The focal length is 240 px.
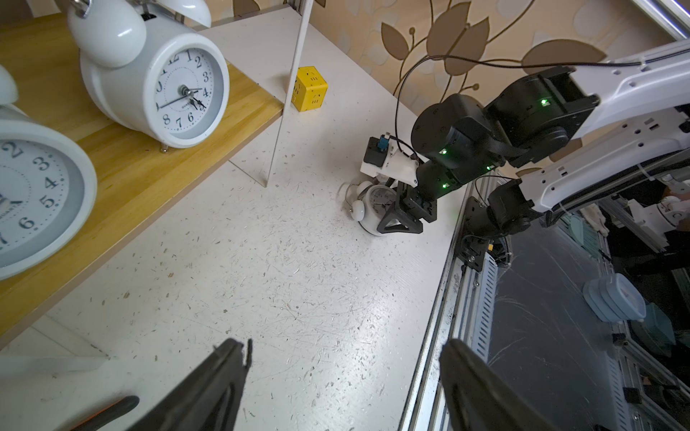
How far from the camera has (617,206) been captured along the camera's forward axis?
981 mm

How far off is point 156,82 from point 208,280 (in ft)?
0.778

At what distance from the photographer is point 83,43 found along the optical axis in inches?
5.13

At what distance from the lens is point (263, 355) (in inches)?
11.98

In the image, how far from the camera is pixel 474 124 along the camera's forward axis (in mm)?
262

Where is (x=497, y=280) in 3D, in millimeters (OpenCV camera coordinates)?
(342, 135, 532)

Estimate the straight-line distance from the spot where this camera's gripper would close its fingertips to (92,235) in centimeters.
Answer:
18.6

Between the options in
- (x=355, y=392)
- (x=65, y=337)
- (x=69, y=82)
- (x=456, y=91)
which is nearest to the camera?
(x=69, y=82)

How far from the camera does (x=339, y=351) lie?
34.1 centimetres

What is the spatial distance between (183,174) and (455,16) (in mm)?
720

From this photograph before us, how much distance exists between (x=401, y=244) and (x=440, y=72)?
516mm

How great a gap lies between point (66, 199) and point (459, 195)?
669 mm

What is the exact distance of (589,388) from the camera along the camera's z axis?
0.496 meters

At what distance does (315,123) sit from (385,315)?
0.391 m

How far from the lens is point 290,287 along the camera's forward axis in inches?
13.96

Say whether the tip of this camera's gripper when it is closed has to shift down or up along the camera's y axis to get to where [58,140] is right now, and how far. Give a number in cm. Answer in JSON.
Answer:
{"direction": "up", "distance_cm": 8.7}

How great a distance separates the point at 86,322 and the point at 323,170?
0.375 metres

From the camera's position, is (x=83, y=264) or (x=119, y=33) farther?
(x=83, y=264)

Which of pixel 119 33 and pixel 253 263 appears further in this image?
pixel 253 263

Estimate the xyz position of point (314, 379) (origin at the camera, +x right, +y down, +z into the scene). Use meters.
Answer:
(-0.038, 0.202, 0.315)

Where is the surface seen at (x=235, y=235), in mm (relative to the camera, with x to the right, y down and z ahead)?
(-161, 29, 356)

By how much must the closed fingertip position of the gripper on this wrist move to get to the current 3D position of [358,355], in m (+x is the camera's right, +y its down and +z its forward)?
(0.021, 0.141, 0.254)

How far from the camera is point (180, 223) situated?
33.3 centimetres

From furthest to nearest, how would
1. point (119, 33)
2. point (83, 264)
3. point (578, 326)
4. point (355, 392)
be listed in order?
point (578, 326) → point (355, 392) → point (83, 264) → point (119, 33)

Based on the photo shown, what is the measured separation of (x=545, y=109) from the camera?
252 millimetres

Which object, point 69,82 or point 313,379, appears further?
point 313,379

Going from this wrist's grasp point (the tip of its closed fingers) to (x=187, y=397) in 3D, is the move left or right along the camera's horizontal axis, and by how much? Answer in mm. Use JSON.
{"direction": "left", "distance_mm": 42}
